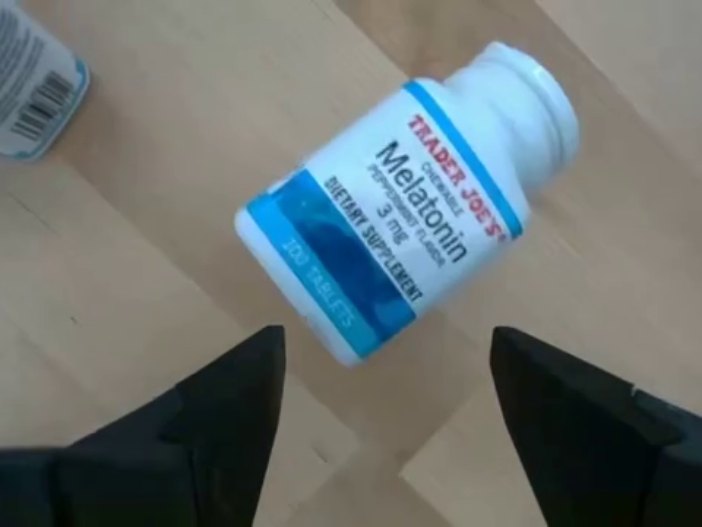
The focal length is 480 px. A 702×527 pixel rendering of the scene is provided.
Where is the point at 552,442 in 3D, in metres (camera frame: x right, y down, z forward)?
(0.035, 0.031, 0.083)

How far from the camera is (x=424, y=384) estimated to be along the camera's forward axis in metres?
0.152

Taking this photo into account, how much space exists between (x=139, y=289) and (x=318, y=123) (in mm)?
75

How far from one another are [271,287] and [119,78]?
0.079 m

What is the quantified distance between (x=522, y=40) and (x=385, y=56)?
45 millimetres

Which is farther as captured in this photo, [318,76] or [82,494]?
[318,76]

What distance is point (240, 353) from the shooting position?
0.087 meters

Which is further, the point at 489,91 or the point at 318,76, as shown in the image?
the point at 318,76

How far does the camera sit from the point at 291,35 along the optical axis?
14.7cm

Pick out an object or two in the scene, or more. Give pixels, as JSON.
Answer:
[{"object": "toppled white bottle", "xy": [405, 198]}]

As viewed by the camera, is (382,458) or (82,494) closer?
(82,494)

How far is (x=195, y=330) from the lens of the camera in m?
0.147

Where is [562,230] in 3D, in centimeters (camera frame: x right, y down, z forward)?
(6.9, -1.1, 15.4)

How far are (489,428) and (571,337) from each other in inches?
1.57

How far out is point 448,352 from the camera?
0.500ft

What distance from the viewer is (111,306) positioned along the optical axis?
0.146m

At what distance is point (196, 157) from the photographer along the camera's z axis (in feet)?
0.480

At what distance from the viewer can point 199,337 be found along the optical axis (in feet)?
0.484
